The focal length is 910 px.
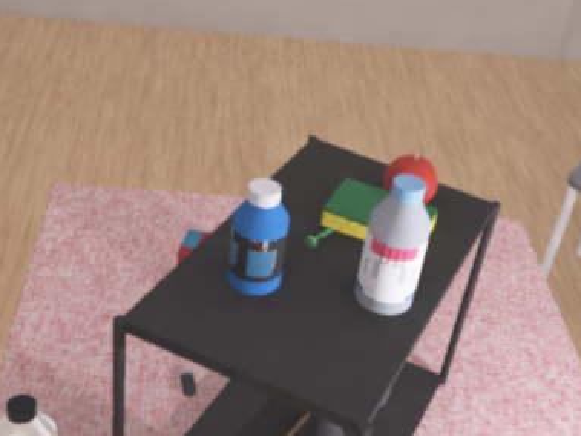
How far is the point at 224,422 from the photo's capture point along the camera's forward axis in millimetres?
1139

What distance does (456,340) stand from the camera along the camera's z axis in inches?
47.59

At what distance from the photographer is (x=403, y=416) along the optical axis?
1181mm

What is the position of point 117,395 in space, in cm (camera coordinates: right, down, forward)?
(-16.8, 17.2, 89.2)

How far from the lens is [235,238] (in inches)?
34.35

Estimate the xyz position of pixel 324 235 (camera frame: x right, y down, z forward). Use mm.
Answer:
(37, 19, 981)

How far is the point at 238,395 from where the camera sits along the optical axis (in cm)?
118.0

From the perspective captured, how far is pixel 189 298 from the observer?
87.9 centimetres

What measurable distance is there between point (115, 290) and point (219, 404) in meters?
0.276

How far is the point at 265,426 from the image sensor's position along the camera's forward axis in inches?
44.96

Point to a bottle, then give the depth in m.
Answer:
[394, 249], 0.850 m

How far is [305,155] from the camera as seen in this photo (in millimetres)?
1126
